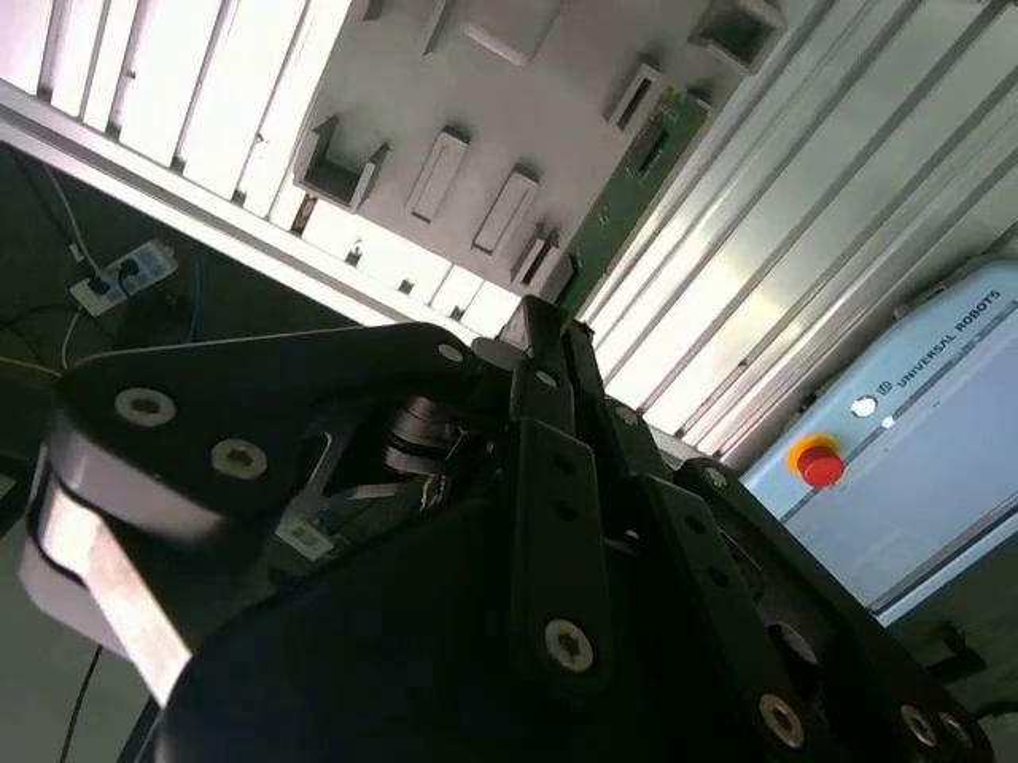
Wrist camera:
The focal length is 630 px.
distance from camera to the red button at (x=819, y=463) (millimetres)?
about 433 millimetres

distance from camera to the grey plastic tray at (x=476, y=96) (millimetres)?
about 359 millimetres

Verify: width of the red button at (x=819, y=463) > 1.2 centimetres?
yes

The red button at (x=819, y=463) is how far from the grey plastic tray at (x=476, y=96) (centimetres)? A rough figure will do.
about 33 centimetres

